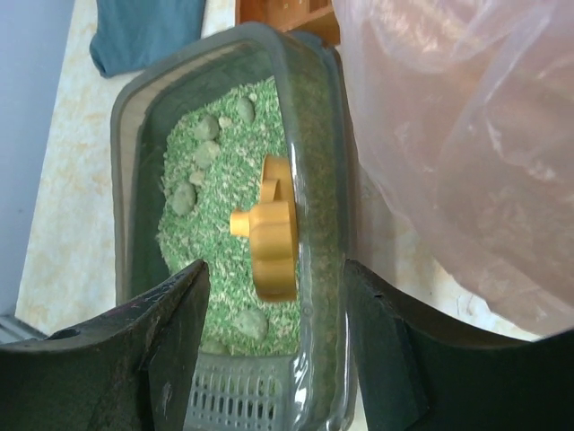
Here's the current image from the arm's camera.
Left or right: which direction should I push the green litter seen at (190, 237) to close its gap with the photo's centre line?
right

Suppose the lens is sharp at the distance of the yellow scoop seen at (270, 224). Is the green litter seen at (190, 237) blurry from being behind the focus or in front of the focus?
behind the focus

